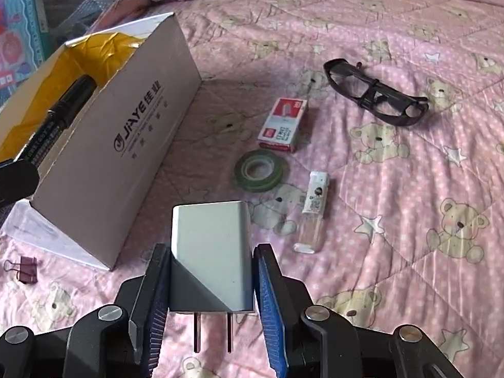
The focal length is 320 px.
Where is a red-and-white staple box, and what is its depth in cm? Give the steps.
Location: (282, 124)
Edges: (266, 117), (298, 128)
Apparent size = sqrt((298 - 266)^2 + (128 - 117)^2) = 34 px
True size ≈ 3.8 cm
Distance from the camera = focal length * true size / apparent size = 320 * 3.8 / 34 = 35.8 cm
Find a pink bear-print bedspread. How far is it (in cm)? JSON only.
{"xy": [470, 191], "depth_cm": 22.3}
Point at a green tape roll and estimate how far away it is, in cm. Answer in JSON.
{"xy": [260, 168], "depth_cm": 31.8}
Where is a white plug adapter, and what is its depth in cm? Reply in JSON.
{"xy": [211, 255], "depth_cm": 11.1}
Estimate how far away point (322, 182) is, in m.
0.279
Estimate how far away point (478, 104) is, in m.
0.273
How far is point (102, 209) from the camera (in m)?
0.285
